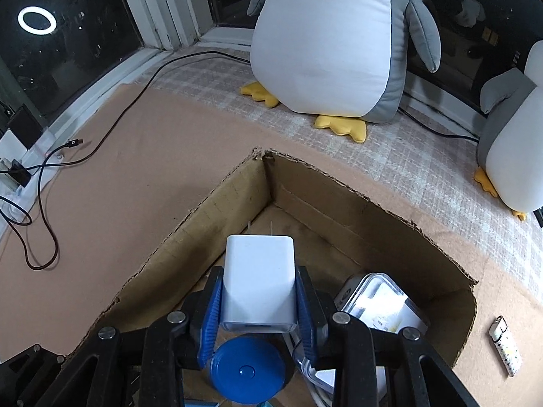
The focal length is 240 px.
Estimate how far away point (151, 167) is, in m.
0.235
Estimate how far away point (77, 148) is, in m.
0.279
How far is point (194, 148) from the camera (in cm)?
23.9
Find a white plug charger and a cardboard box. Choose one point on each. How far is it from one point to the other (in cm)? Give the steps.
White plug charger: at (257, 301), depth ~ 10.1 cm
Cardboard box: at (343, 235), depth ~ 15.7 cm
Difference across the image ~ 6.4 cm
Depth difference = 15.7 - 10.1 = 5.6 cm
Total distance = sqrt(difference across the image**2 + depth difference**2) = sqrt(6.4**2 + 5.6**2) = 8.5 cm
